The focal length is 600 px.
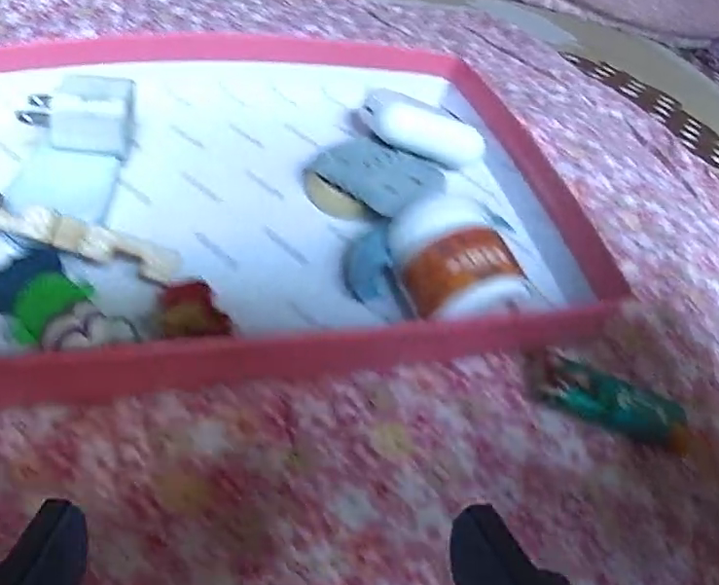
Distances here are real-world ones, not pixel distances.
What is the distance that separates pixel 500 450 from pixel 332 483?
6.3 centimetres

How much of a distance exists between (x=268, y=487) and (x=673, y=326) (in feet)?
0.708

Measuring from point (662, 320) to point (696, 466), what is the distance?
0.079 m

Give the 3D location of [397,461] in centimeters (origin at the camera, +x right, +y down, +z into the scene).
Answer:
(1.3, 5.2, 18.0)

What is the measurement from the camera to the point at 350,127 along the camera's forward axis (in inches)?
11.41

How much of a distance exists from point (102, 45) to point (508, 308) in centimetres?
21.0

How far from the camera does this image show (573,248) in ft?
0.820

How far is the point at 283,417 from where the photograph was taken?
0.585 ft

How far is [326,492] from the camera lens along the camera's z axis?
0.166 meters

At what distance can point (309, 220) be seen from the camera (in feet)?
0.779

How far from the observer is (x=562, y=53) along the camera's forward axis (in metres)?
0.672

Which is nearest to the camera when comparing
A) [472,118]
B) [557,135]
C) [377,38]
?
[472,118]

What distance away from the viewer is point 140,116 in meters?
0.253

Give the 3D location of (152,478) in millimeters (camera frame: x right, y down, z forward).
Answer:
(-58, 52, 154)

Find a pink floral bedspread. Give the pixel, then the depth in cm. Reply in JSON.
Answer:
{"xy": [192, 516], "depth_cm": 15.0}

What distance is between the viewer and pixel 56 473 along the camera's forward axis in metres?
0.146

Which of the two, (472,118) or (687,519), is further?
(472,118)

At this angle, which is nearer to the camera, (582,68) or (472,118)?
(472,118)
